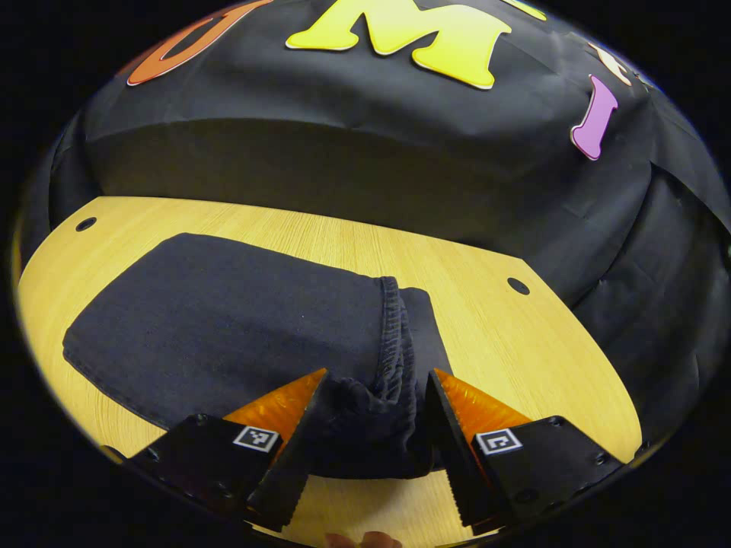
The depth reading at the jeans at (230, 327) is 16.9 cm.
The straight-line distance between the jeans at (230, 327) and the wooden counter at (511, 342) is 31.9 cm.
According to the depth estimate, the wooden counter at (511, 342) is 26.7 cm from the camera.
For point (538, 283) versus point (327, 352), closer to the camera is point (327, 352).
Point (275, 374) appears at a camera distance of 14.9 cm.
